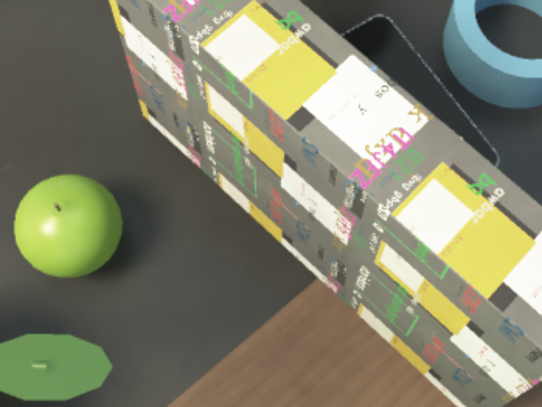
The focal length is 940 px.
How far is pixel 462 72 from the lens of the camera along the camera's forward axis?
67.2 cm

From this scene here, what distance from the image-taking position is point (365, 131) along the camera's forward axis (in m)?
0.455

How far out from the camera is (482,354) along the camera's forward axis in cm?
48.7

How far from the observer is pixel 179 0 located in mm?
481

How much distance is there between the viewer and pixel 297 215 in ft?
1.838

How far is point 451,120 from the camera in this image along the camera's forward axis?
0.663 m

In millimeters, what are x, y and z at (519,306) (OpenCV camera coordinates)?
(114, 48, 424)

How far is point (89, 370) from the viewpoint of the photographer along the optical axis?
0.408 metres

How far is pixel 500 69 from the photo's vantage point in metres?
0.635

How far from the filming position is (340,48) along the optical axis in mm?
471

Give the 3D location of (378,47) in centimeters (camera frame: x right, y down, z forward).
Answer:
(7.9, -11.5, 68.4)
